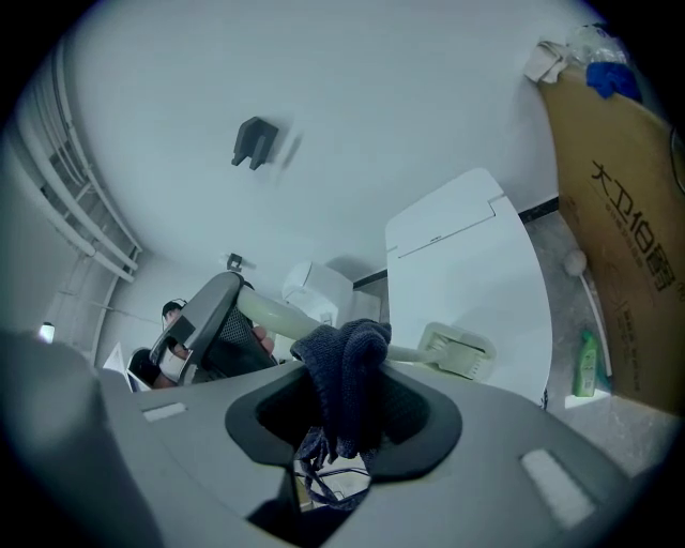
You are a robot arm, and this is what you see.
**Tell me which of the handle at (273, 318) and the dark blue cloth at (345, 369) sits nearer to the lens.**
The dark blue cloth.

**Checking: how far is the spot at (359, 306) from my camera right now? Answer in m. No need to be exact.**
~1.08 meters.

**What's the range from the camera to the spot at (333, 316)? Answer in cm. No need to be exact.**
~91 centimeters.

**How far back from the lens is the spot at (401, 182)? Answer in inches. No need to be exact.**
~22 inches.

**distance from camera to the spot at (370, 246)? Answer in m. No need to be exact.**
~0.96 meters.

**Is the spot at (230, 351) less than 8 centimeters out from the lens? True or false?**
False.

